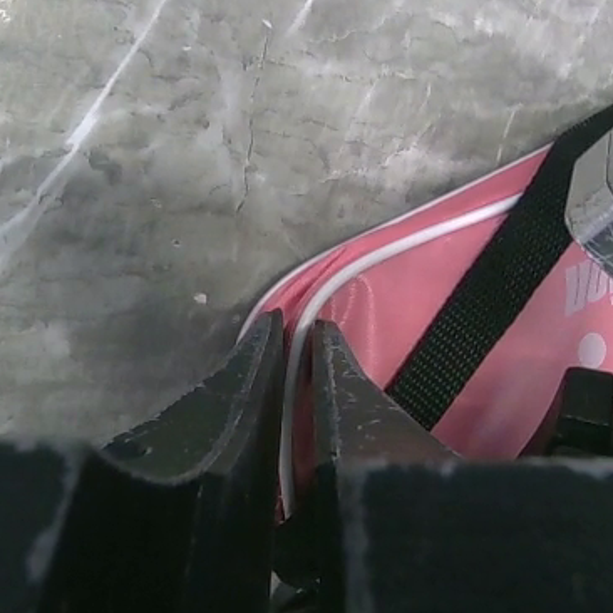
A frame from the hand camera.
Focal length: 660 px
(1) How close are the fingertips to the pink fabric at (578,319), distance-wise? Give it in centimetres. Roughly is fine.
Solution: approx. 10 centimetres
